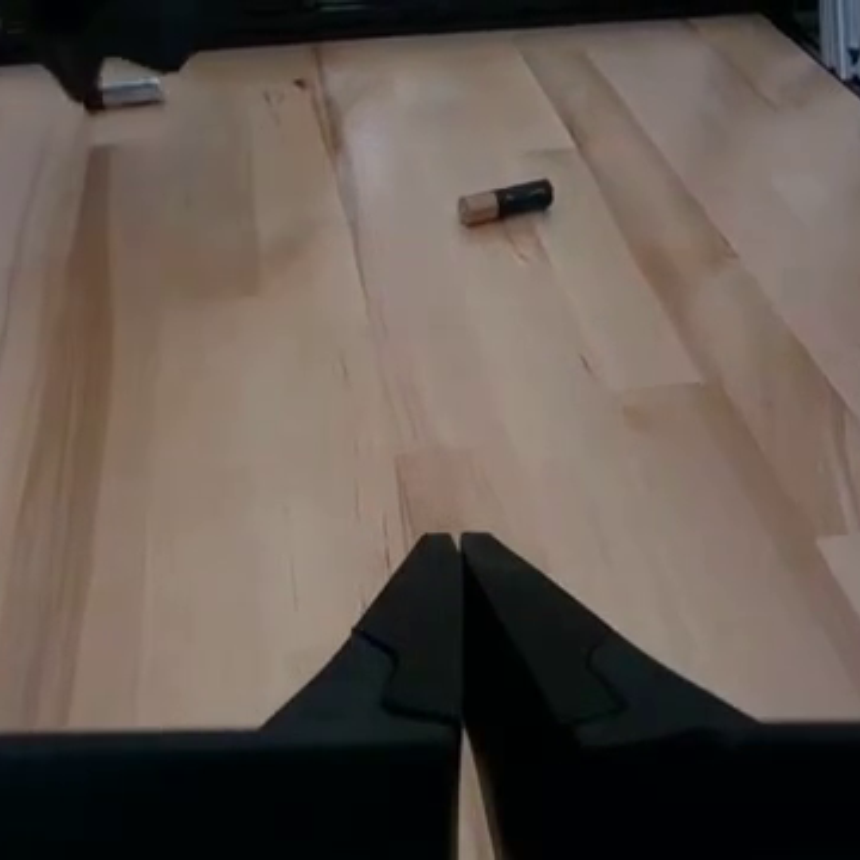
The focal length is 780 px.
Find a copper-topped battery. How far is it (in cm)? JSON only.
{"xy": [510, 201], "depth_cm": 39.1}
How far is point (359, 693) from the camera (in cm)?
6.3
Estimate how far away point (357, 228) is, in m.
0.392
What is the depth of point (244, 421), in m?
0.307
